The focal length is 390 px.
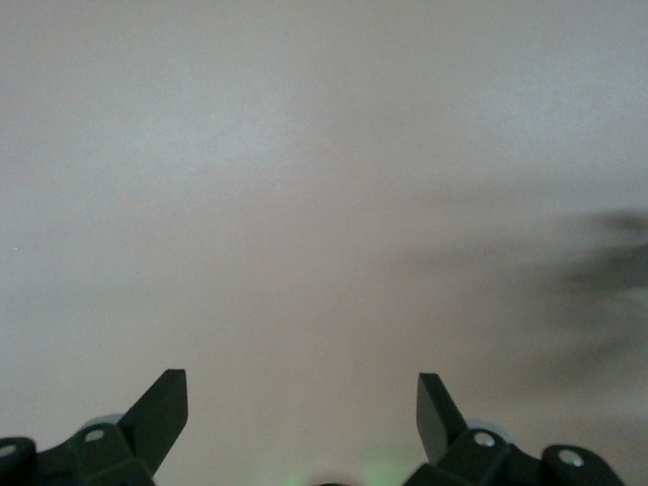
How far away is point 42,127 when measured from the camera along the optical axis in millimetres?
575

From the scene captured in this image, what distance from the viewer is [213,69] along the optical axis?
0.548m

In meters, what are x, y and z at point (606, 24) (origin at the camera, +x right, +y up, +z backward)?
(0.370, 0.294, -0.516)

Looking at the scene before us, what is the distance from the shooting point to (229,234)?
1.958ft

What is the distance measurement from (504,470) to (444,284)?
1.708 ft

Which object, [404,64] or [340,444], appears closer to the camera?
[404,64]

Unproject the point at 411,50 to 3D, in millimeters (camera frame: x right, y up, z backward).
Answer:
(115, 269, -532)

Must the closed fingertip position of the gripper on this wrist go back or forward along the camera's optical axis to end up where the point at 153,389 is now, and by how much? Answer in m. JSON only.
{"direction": "back", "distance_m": 0.032}

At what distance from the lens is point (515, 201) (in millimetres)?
569

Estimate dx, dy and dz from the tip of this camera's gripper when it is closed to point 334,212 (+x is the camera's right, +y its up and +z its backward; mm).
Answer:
(21, 115, -419)

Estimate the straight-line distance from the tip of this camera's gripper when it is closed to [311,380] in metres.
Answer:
0.503

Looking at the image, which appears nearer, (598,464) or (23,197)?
(598,464)

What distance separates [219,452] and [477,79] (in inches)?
28.45

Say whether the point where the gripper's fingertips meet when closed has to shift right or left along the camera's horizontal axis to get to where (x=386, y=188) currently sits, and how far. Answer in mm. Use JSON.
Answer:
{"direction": "right", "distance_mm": 96}

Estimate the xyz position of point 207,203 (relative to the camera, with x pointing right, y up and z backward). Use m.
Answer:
(-0.180, 0.067, -0.589)

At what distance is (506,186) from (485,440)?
0.528 m

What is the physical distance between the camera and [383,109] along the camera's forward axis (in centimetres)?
55.0

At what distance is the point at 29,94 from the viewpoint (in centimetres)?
56.6

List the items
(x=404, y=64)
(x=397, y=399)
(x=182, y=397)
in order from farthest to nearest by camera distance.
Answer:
(x=397, y=399) → (x=404, y=64) → (x=182, y=397)

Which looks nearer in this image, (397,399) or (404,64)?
(404,64)

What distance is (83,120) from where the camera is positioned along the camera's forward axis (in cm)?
57.0

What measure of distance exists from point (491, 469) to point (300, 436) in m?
0.638

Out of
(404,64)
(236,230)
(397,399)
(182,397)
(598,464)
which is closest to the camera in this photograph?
(598,464)

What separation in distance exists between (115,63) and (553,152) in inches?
24.93

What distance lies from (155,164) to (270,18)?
0.866 ft

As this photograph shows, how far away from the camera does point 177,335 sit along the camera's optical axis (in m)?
0.636

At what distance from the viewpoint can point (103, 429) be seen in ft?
0.350
